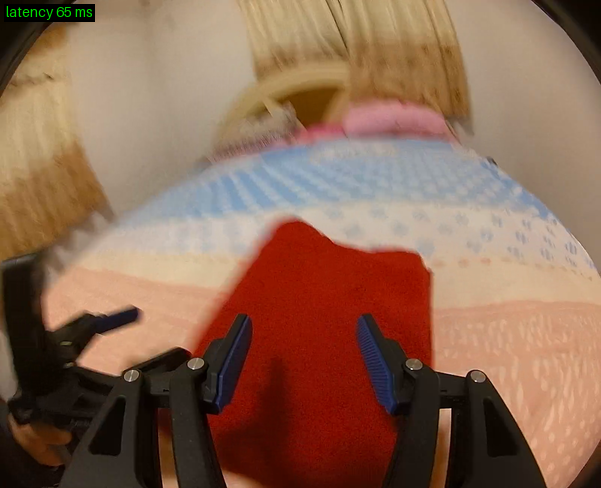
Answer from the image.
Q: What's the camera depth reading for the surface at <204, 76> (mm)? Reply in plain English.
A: The camera depth at the surface at <204, 76> is 1338 mm.
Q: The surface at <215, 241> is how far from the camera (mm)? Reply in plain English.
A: Seen from the camera, the surface at <215, 241> lies at a depth of 400 mm.
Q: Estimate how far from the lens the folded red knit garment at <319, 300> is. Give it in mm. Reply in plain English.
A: The image puts the folded red knit garment at <319, 300> at a depth of 203 mm.
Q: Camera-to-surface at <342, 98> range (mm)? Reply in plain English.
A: The camera is separated from the surface at <342, 98> by 1224 mm.
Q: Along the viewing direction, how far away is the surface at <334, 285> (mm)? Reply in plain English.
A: The camera's distance to the surface at <334, 285> comes out to 216 mm.
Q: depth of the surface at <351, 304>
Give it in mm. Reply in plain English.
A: The distance from the camera to the surface at <351, 304> is 197 mm.
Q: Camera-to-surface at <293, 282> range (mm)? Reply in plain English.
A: In this image, the depth of the surface at <293, 282> is roughly 226 mm.
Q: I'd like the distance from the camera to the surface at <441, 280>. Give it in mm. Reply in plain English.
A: Measured from the camera, the surface at <441, 280> is 219 mm away.
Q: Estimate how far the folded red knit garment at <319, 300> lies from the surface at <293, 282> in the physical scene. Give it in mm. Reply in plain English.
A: Straight-line distance, the surface at <293, 282> to the folded red knit garment at <319, 300>: 36 mm.
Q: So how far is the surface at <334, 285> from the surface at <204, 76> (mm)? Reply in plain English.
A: Going straight from the surface at <334, 285> to the surface at <204, 76> covers 2080 mm.
